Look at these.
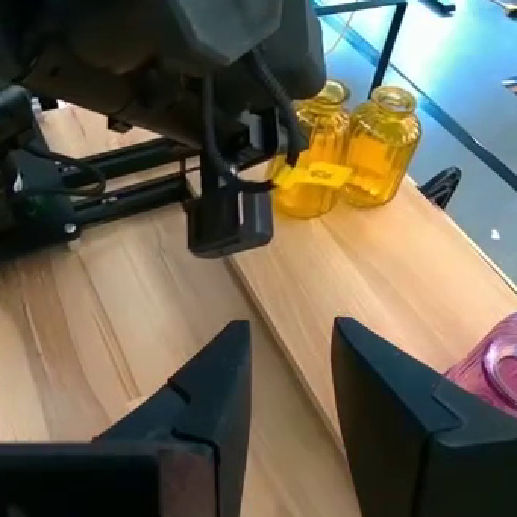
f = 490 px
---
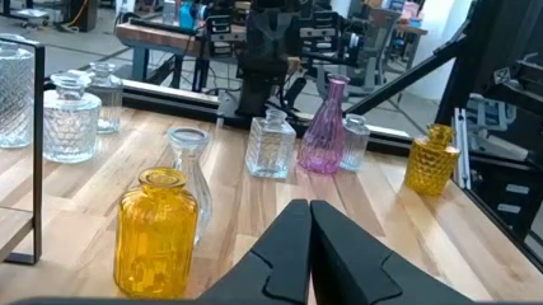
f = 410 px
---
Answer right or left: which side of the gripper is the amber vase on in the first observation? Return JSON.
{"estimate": "right"}

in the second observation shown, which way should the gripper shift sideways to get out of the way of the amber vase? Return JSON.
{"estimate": "right"}

